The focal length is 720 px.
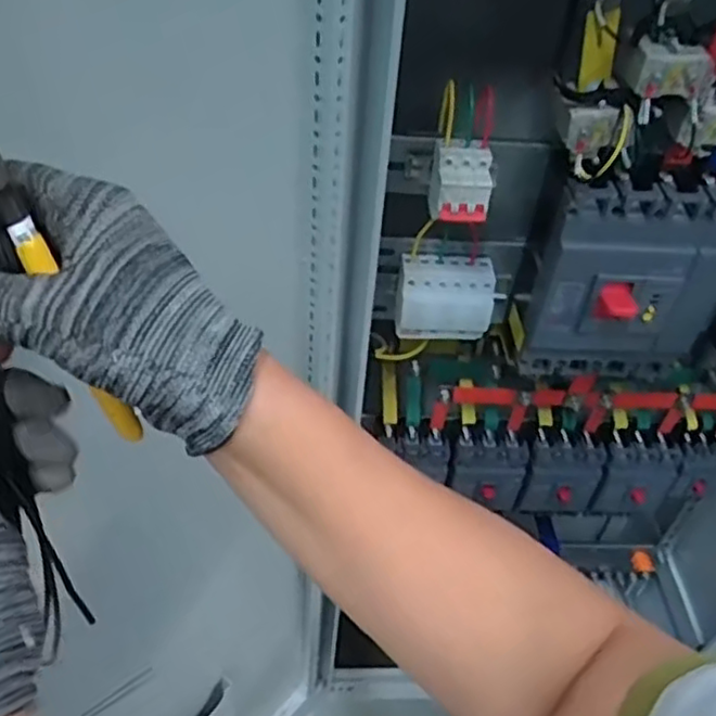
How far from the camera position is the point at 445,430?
1048mm

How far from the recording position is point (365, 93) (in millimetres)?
521

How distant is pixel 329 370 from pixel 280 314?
7.9cm

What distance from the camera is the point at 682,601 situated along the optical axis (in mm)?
1325

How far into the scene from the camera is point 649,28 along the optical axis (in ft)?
2.219

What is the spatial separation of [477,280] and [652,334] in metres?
0.206

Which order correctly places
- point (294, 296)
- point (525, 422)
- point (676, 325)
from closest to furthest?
point (294, 296) → point (676, 325) → point (525, 422)

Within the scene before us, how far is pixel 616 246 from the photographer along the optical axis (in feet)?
2.448

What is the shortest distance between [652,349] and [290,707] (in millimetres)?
720

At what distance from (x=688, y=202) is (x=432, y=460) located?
0.485m

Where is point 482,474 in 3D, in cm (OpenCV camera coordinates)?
(17.8, 16.7, 103.1)

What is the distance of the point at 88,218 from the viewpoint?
10.61 inches

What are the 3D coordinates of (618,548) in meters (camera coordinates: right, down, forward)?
(0.488, 0.356, 1.345)

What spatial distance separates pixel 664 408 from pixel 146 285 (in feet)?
3.131

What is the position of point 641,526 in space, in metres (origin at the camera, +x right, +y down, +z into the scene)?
(0.531, 0.316, 1.348)

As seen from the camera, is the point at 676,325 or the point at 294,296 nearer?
the point at 294,296

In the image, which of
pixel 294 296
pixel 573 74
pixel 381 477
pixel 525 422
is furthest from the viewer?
pixel 525 422

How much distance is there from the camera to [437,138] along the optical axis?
773 mm

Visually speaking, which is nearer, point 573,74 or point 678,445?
point 573,74

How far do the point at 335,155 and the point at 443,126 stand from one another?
308 mm

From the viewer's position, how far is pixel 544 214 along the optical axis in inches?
31.06

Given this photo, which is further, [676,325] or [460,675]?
[676,325]

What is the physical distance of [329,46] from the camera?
0.448 metres
